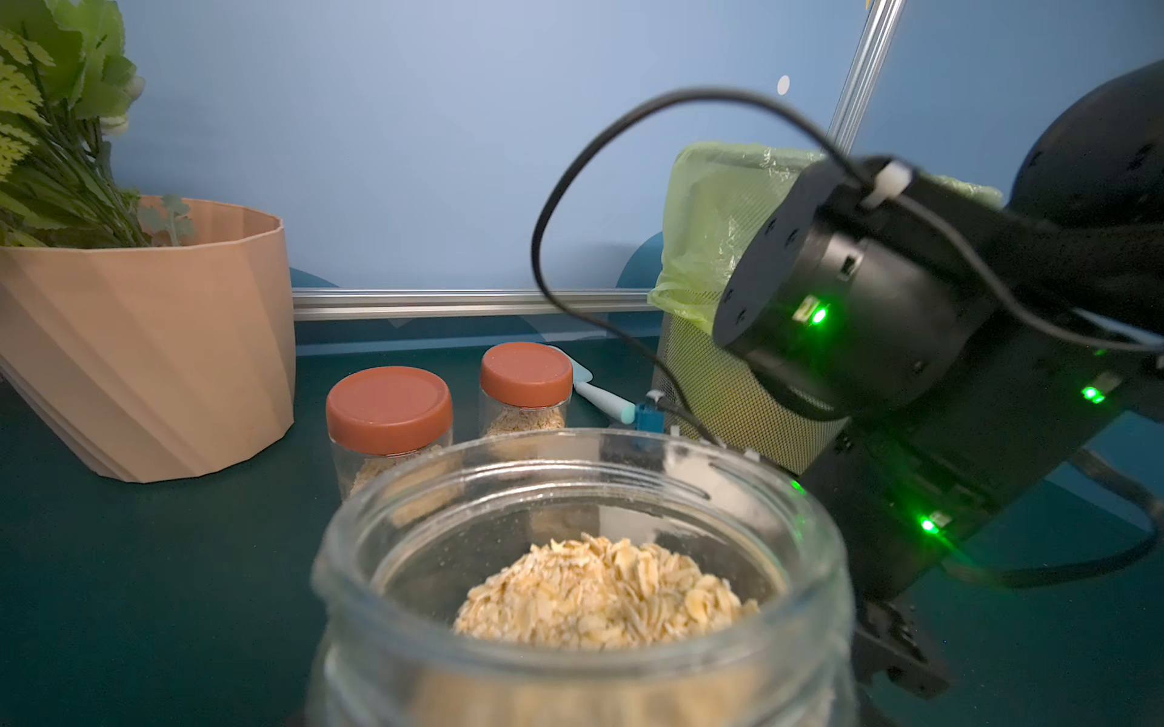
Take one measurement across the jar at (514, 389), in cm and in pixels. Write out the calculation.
Real size ~ 7.1 cm
Opposite edges: (481, 389), (571, 389)
Size in pixels = 571 - 481 = 90 px
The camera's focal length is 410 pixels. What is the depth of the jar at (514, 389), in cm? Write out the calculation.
Distance from the camera = focal length * real size / size in pixels = 410 * 7.1 / 90 = 32.3 cm
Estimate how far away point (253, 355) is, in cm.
31.8
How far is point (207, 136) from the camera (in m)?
0.395
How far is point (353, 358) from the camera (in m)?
0.505
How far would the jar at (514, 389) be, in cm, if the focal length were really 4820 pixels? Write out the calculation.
Distance from the camera = focal length * real size / size in pixels = 4820 * 7.1 / 90 = 380.2 cm
